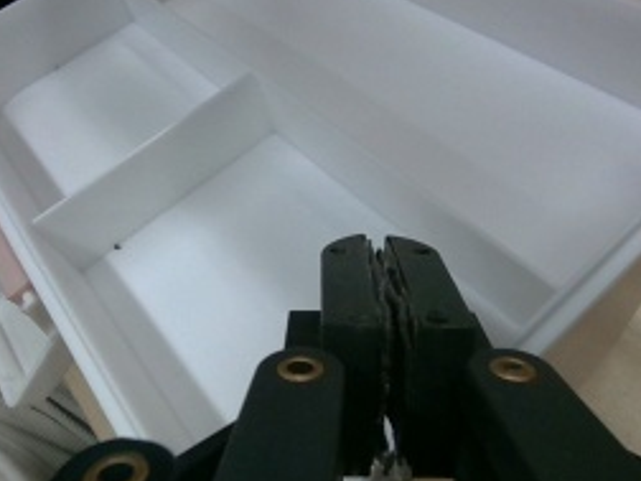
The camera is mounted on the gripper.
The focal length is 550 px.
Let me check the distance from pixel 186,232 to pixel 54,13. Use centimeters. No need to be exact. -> Looks like 12 cm.
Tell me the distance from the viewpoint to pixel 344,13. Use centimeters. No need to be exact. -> Estimated at 21 cm.
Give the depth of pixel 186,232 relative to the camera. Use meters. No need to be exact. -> Its depth is about 0.16 m.
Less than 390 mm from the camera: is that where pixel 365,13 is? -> Yep
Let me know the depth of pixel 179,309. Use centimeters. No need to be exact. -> Around 15 cm.
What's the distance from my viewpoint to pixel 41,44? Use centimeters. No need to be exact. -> About 22 cm from the camera.
